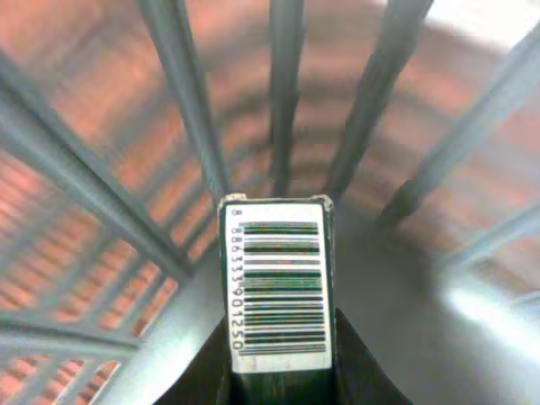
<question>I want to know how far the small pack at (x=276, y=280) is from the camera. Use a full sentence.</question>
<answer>From the lens, the small pack at (x=276, y=280) is about 7 centimetres away.</answer>
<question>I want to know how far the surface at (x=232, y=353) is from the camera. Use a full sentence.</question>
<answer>From the lens, the surface at (x=232, y=353) is about 7 centimetres away.</answer>
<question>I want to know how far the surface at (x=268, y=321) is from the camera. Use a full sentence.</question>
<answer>From the lens, the surface at (x=268, y=321) is about 7 centimetres away.</answer>
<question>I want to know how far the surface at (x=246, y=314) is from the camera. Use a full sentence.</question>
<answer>From the lens, the surface at (x=246, y=314) is about 7 centimetres away.</answer>
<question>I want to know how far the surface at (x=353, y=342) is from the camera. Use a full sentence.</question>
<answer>From the lens, the surface at (x=353, y=342) is about 7 centimetres away.</answer>
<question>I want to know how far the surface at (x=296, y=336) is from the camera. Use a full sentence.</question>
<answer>From the lens, the surface at (x=296, y=336) is about 7 centimetres away.</answer>
